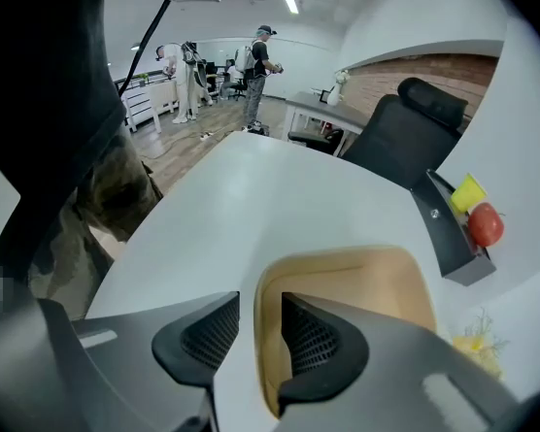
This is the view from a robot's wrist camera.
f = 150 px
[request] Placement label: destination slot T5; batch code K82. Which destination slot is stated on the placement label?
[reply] The stated destination slot is T5.
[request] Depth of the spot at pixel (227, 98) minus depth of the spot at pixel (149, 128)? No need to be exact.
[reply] The gap is 1484 millimeters.
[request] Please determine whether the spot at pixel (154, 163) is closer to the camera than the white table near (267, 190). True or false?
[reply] false
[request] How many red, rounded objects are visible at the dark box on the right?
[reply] There is one red, rounded object.
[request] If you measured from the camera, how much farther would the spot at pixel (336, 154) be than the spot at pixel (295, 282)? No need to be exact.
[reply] About 1749 millimeters further away.
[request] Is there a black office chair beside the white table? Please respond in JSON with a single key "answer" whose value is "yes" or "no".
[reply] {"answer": "yes"}
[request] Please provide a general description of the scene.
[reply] The photo shows an indoor room with a wooden-look floor, viewed from just above a white table on which a beige tray rests beneath a dark gripper. A black chair and a dark box with a red, rounded object and a yellow item are to the right. In the background, people stand near desks and other furniture.
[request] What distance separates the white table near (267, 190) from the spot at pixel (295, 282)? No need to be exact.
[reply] That's roughly 125 millimeters.
